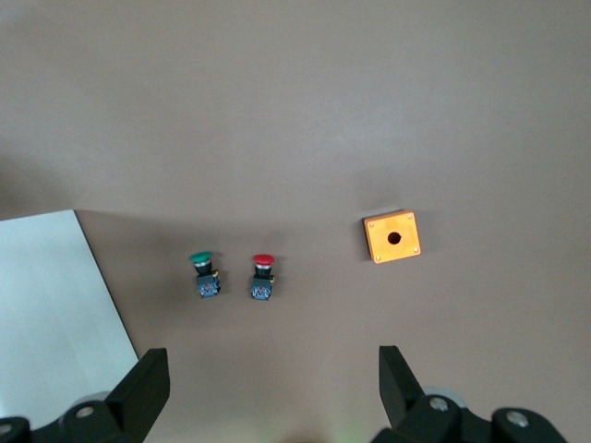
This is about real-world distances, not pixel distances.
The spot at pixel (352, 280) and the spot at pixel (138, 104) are four hundred ninety-eight millimetres apart.
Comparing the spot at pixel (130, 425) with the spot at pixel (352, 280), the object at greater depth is the spot at pixel (352, 280).
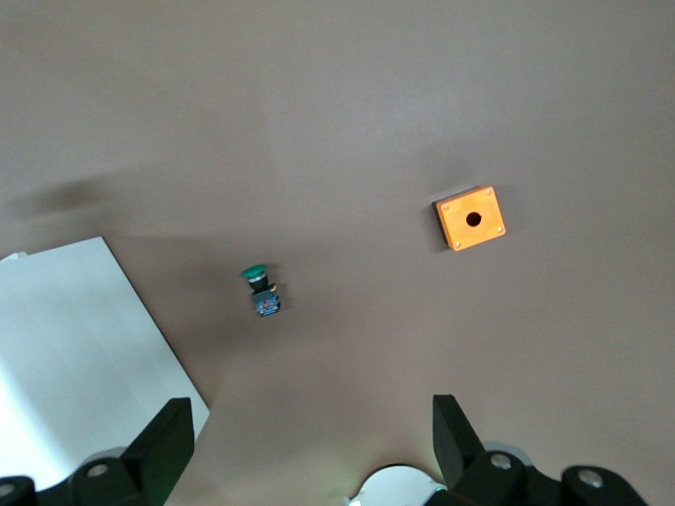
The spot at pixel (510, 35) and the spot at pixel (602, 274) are four hundred two millimetres apart.
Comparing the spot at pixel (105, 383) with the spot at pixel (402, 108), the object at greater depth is the spot at pixel (402, 108).
